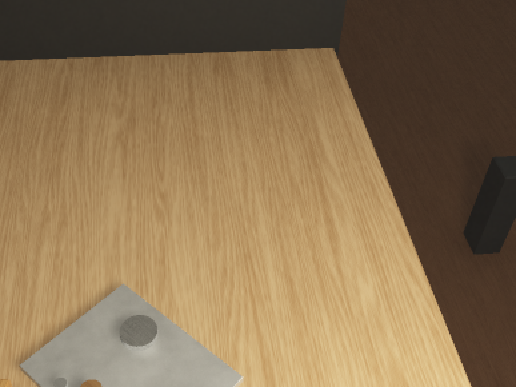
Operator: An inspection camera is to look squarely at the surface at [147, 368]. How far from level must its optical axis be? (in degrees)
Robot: 90
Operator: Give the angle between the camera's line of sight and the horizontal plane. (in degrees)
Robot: 44
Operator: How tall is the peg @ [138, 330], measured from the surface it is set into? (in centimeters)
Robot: 0.9
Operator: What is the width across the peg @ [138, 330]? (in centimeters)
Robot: 4.4
